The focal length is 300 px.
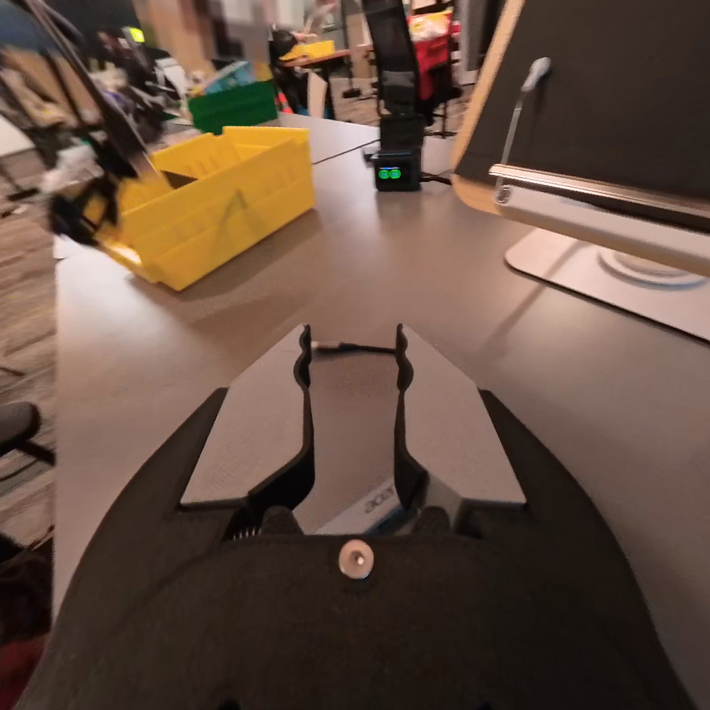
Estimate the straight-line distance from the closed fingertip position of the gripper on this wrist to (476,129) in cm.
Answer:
23.7

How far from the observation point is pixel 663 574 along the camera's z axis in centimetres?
14.7

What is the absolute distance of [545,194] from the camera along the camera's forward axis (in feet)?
0.710

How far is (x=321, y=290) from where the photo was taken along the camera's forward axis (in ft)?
1.131

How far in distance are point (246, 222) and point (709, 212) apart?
435mm

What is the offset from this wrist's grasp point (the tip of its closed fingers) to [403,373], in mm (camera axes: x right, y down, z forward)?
(19, 21, -42)

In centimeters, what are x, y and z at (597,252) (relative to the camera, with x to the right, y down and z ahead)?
(25.5, -10.8, 31.3)

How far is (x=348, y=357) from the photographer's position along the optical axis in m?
0.271

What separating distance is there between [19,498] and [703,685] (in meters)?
1.725

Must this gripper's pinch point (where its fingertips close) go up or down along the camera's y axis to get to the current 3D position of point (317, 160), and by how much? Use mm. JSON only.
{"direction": "up", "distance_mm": 420}

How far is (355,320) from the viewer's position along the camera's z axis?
0.991 feet

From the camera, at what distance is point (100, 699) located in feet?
0.120

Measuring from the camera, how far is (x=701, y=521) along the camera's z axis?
158 millimetres

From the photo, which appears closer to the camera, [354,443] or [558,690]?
[558,690]

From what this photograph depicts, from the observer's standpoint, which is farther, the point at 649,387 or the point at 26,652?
the point at 26,652

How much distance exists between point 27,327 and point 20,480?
1.147 m

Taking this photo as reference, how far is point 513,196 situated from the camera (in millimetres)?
231

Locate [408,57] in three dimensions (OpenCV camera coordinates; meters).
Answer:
(0.351, -1.952, 1.957)

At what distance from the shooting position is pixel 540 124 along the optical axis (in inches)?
8.87

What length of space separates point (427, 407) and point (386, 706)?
6.0cm

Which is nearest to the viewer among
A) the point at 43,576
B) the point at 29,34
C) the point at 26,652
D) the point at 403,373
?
the point at 403,373

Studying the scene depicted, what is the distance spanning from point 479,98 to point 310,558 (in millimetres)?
347

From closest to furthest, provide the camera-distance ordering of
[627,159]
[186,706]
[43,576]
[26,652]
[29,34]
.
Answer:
[186,706], [29,34], [627,159], [26,652], [43,576]

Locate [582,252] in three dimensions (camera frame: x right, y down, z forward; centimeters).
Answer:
(24.3, -11.0, 31.8)

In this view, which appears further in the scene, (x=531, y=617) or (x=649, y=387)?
(x=649, y=387)

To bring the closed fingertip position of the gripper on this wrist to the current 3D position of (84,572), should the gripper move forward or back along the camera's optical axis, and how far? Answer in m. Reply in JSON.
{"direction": "back", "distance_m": 0.101}

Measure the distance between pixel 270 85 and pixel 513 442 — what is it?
4.298ft
